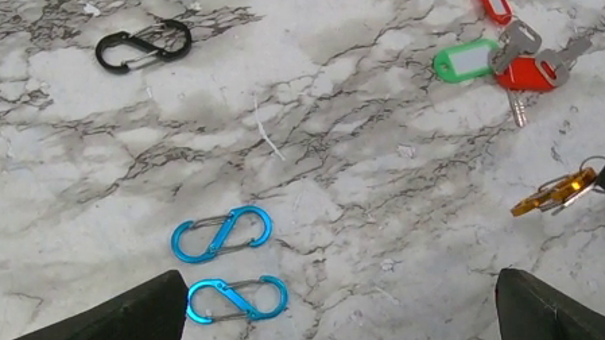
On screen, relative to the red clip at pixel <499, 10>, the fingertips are lower.
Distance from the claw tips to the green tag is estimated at 224 mm.
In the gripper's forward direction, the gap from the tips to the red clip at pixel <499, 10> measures 242 mm.
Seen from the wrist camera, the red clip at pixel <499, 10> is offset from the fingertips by 96 mm right.
